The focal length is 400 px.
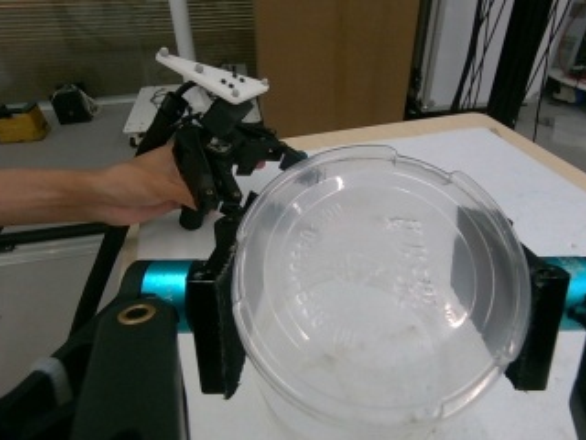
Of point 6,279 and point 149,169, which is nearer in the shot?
point 149,169

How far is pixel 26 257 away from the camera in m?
1.421

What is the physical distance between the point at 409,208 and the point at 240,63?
2.303 m

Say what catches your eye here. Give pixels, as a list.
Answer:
- clear plastic cup (381, 297)

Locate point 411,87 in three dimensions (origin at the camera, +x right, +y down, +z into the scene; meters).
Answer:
(0.613, -0.688, 2.023)

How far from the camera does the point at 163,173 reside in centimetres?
34.8

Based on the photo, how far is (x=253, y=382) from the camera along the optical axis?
0.274 m

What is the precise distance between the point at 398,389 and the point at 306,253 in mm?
33

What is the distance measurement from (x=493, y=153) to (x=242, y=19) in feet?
6.176

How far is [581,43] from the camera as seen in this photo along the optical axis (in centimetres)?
231.7

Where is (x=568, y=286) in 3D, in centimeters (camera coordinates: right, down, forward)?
(5.6, 1.4, 7.7)

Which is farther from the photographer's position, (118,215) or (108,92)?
(108,92)

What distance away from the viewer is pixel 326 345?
8.2 cm

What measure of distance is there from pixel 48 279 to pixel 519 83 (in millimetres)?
1667

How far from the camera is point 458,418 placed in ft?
0.804

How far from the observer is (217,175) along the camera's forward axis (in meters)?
0.333

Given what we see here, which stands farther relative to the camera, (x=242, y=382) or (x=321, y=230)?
(x=242, y=382)

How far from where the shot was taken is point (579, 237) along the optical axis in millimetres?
381
